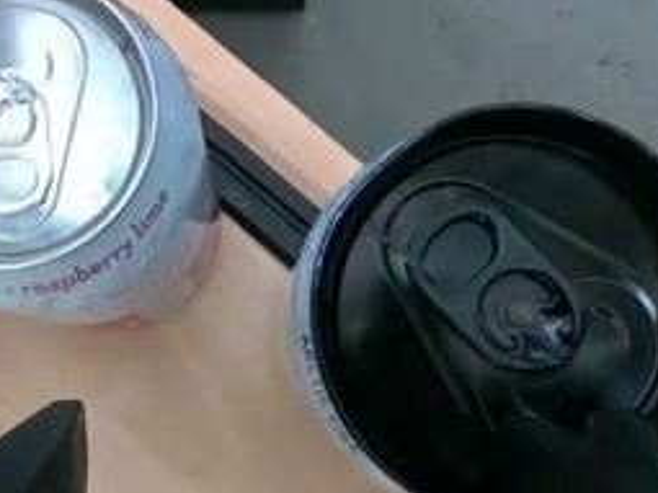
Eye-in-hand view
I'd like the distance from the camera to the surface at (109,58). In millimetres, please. 139 mm
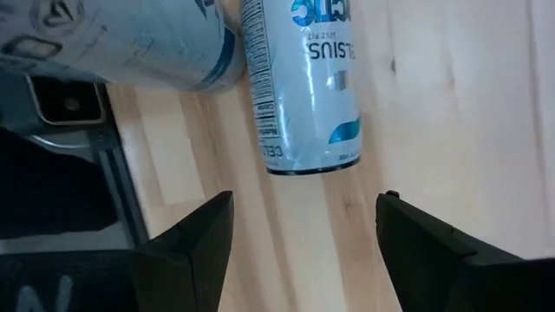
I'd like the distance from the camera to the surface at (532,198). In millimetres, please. 172 mm
